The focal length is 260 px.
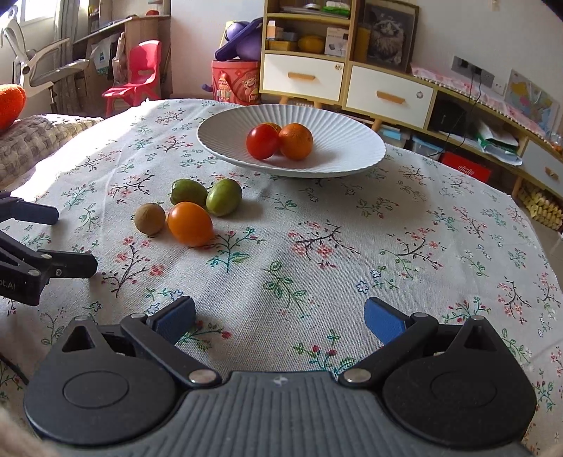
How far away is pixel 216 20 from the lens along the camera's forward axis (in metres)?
1.080

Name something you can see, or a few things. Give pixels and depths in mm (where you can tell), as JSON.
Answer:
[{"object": "woven cushion", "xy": [38, 140]}, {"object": "brown kiwi", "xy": [150, 218], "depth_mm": 185}, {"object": "white ribbed plate", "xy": [334, 155], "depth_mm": 288}, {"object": "red tomato", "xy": [262, 141], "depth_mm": 254}, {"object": "orange tomato", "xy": [190, 223], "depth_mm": 177}, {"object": "red chair", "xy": [135, 76], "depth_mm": 1156}]

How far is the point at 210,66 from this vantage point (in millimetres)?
1303

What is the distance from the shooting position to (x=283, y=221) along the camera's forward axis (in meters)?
0.212

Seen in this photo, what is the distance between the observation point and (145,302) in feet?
0.492

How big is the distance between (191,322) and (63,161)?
1.162 feet

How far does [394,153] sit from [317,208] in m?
0.217

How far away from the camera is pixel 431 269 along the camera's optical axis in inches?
7.51

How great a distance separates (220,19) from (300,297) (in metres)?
1.618

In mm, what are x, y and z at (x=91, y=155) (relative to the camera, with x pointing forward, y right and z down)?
(290, -268, -119)

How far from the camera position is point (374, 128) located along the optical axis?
104.2cm

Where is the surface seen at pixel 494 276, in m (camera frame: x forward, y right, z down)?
(0.190, 0.210, 0.036)

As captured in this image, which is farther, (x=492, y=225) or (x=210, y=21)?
(x=210, y=21)

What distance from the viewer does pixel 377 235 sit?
0.713 feet

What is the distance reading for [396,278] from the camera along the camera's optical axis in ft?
0.594

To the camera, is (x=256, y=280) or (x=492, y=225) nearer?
(x=256, y=280)

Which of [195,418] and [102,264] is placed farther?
[102,264]

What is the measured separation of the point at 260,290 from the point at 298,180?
0.143 m
